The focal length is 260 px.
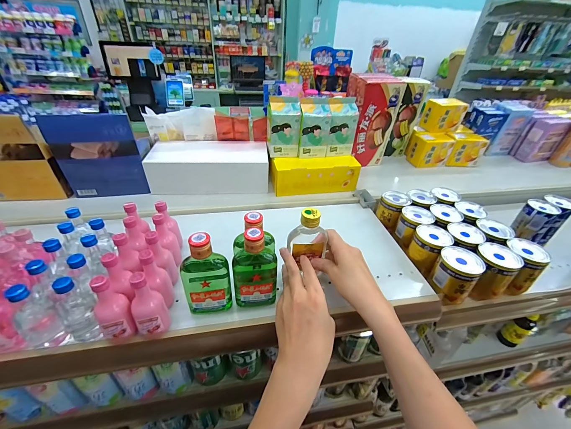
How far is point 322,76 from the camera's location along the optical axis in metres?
2.320

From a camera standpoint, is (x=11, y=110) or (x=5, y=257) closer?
(x=5, y=257)

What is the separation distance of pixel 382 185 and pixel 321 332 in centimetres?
73.5

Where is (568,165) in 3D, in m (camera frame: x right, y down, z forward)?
(0.969, -0.167, 0.890)

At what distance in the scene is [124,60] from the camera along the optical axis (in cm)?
192.0

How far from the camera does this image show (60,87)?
1924mm

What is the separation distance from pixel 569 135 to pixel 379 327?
3.434 ft

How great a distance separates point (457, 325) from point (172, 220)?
65.1 centimetres

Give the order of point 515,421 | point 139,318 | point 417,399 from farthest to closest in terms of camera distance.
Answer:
point 515,421 → point 139,318 → point 417,399

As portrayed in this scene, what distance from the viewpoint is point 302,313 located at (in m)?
0.321

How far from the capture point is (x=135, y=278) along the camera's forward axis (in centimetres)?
30.8

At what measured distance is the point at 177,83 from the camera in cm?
204.4

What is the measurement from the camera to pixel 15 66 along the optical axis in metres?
1.785

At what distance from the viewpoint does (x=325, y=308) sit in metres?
0.326

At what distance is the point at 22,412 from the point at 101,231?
307 millimetres

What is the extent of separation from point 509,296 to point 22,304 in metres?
0.746

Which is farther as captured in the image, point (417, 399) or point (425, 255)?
point (425, 255)

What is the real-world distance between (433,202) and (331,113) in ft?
1.020

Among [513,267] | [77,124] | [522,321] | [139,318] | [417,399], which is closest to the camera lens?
[417,399]

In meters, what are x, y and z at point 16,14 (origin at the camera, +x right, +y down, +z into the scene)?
(-1.733, -1.293, 1.675)

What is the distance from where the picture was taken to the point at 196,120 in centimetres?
65.4

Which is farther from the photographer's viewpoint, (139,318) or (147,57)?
(147,57)

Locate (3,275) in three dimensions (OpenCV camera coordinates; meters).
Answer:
(-0.358, 0.077, 0.330)
